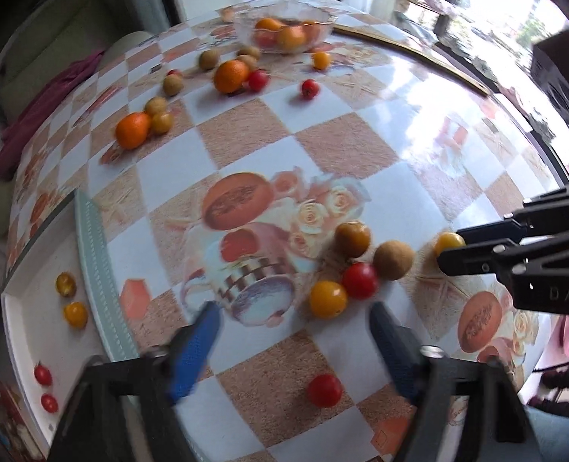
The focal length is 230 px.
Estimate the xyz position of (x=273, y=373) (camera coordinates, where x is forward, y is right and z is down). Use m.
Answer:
(0.122, -0.007, 0.085)

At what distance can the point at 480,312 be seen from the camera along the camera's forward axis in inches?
4.78

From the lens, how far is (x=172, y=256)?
0.15 metres

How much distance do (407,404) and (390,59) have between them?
0.37 m

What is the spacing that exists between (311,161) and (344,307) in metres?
0.11

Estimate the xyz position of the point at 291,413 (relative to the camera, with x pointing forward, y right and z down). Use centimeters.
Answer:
(11.2, 0.3, 11.1)

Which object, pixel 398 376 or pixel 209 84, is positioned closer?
pixel 398 376

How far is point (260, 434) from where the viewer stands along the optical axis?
106 mm

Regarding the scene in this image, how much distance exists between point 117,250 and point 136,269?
2.9 centimetres

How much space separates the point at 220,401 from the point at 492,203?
0.892 ft

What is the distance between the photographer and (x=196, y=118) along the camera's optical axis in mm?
195

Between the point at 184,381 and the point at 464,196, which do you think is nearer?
the point at 184,381

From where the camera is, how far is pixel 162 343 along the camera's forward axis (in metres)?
0.13

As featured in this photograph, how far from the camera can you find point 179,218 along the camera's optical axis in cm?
15.9

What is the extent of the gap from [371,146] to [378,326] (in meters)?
0.14

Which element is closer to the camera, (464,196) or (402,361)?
(402,361)

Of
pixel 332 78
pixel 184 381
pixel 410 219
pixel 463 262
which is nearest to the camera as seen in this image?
pixel 184 381

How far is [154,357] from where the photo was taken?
0.06 meters

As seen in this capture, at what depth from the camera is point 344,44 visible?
0.791ft

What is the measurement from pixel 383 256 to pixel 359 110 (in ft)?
0.47

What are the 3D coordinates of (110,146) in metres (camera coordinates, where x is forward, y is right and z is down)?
(0.196, -0.194, -0.096)

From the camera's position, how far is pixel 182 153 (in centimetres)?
18.0

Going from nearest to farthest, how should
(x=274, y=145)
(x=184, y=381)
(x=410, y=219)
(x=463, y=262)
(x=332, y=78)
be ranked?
(x=184, y=381), (x=463, y=262), (x=410, y=219), (x=274, y=145), (x=332, y=78)
